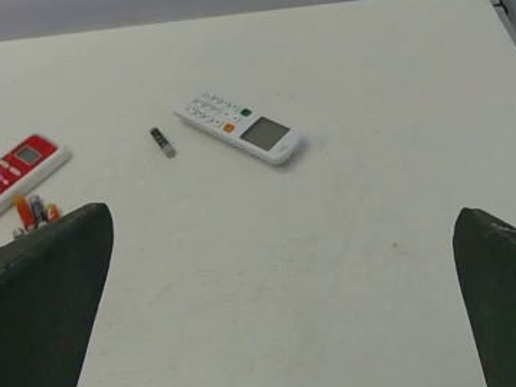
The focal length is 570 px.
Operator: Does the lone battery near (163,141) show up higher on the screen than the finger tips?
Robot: Yes.
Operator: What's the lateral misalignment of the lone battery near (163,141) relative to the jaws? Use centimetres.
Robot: Something like 12.5 cm to the left.
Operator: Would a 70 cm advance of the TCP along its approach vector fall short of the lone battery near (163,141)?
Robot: no
